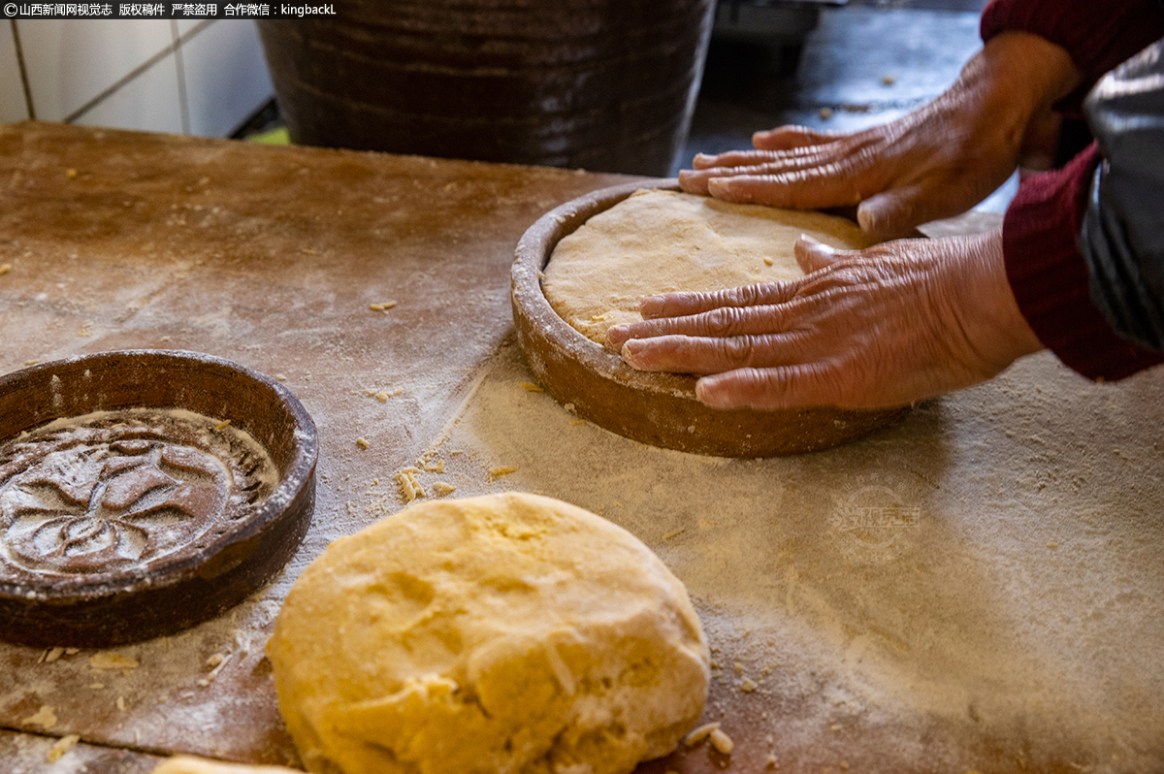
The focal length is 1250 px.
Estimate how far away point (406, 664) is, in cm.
41.4
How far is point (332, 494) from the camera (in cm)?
53.1
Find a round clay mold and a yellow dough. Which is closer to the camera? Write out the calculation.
Round clay mold: pixel (640, 389), depth ≈ 53.4 cm
Yellow dough: pixel (676, 252), depth ≈ 60.4 cm
Compare the depths: 53.4 < 60.4
Answer: round clay mold
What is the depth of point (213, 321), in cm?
62.9
